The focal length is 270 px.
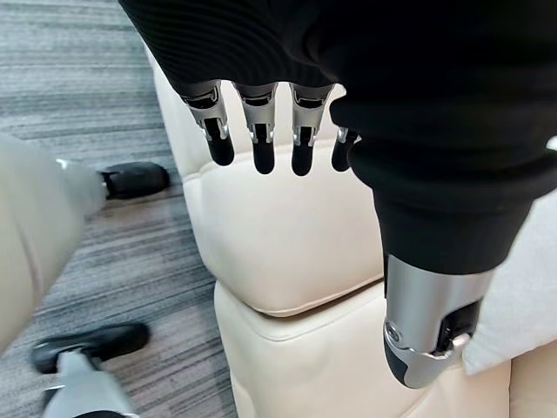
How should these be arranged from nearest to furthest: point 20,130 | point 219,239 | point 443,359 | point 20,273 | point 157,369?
point 443,359 → point 20,273 → point 219,239 → point 20,130 → point 157,369

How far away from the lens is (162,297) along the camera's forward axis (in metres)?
0.59

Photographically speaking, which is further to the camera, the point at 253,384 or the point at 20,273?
the point at 253,384

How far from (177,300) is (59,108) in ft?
1.44

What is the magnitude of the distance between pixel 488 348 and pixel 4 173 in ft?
1.92

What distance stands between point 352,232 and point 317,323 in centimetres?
12.2

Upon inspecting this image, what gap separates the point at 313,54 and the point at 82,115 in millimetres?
631

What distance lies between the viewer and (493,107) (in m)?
0.04

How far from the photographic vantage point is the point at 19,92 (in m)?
0.48

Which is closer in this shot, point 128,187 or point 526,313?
point 526,313

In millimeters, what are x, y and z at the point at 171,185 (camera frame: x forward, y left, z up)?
(587, 245, 85)

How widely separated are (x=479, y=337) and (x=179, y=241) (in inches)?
22.59

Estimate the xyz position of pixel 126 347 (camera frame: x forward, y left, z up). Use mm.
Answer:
(540, 313, -243)

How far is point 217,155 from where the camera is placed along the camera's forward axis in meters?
0.16

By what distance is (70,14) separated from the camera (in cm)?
51.0

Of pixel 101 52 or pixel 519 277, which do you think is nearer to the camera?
pixel 519 277

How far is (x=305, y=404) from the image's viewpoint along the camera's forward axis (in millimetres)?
344

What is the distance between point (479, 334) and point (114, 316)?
0.66 m

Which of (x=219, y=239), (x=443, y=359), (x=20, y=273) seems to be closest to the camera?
(x=443, y=359)

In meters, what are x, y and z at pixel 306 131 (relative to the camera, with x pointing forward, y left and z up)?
(0.152, -0.012, 0.052)

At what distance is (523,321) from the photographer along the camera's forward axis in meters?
0.38

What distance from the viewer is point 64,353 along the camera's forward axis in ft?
1.60

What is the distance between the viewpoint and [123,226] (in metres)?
0.55
